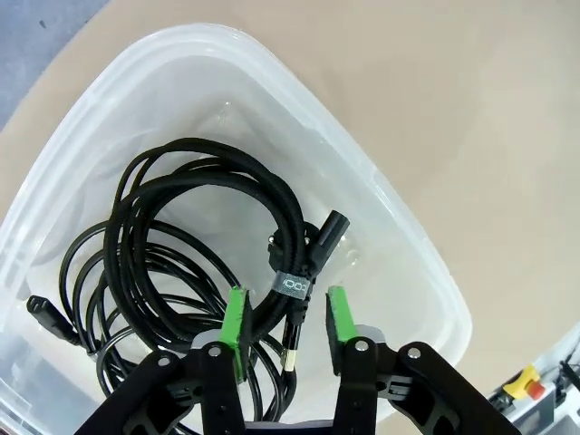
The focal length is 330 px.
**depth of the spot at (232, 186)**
It's 17.1cm away.

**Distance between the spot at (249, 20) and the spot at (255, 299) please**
It's about 20.5cm.

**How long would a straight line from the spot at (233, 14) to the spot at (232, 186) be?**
About 11.7cm apart.

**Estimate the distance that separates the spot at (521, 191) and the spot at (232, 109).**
Approximately 25.8cm.

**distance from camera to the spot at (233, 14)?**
Maybe 18.3cm.

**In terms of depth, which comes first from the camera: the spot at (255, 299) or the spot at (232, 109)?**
The spot at (232, 109).

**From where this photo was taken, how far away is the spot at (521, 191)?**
24.8cm from the camera.

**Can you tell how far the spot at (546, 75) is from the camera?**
That's 20.7cm.

